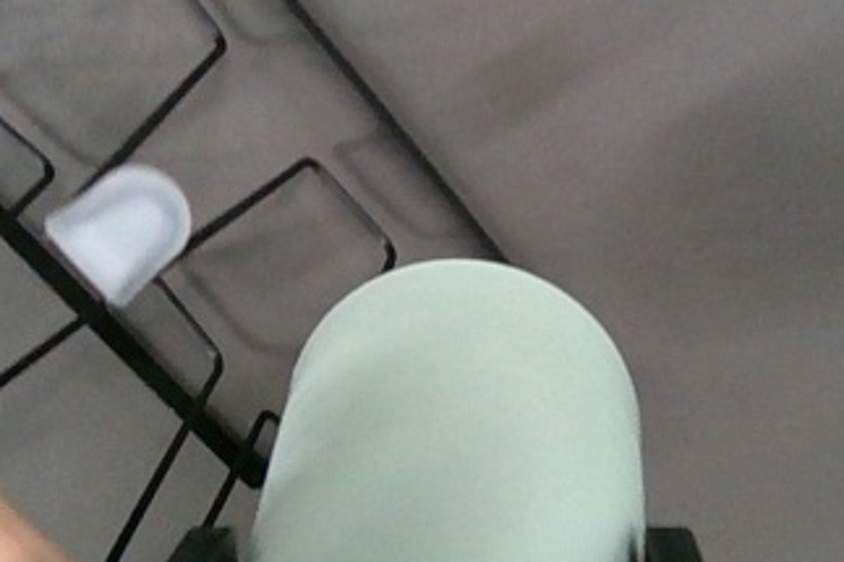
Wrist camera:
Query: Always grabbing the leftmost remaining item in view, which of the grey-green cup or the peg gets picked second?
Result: the grey-green cup
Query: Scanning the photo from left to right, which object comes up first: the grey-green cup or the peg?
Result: the peg
